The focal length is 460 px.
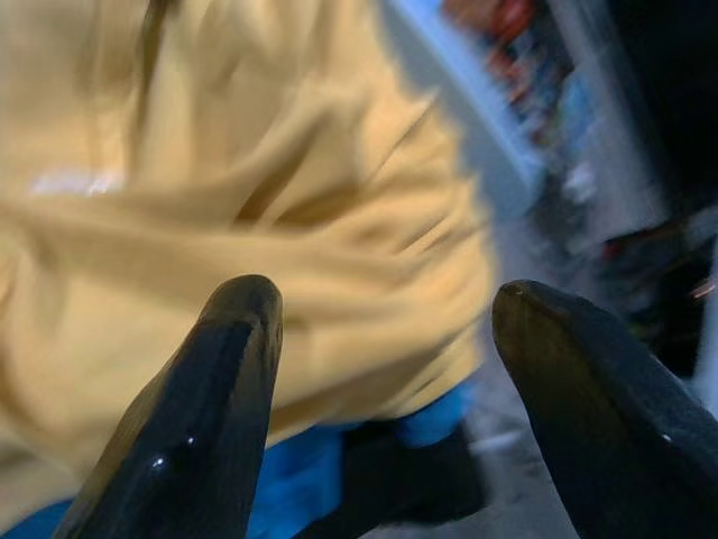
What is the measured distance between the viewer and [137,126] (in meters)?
0.144

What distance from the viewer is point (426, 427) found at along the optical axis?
10.00 inches

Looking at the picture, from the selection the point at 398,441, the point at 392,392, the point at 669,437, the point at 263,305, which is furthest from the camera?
the point at 398,441

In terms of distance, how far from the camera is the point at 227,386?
64mm

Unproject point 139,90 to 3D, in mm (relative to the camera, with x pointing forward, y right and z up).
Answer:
(146, -72, 57)

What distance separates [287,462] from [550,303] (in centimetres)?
14.7

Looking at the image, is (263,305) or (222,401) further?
(263,305)

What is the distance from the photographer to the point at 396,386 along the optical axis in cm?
19.0

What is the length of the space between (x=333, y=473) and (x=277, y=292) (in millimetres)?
138

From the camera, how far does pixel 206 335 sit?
0.072 meters

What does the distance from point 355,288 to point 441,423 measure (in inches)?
5.71

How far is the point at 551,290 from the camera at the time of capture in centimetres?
9.3

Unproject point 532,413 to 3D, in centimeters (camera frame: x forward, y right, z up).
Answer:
(9.1, 3.4, -2.9)

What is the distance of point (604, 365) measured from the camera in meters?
0.066

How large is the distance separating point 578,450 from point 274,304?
0.061 meters

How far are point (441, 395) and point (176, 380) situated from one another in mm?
202

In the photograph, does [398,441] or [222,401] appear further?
[398,441]

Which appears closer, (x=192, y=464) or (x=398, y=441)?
(x=192, y=464)

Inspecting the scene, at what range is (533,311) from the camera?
8.8cm

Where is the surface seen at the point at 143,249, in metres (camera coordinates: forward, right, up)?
(0.123, -0.059, 0.005)

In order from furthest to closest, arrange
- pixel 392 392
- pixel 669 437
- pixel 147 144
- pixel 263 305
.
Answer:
pixel 392 392 > pixel 147 144 > pixel 263 305 > pixel 669 437

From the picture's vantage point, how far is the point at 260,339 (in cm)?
7.9
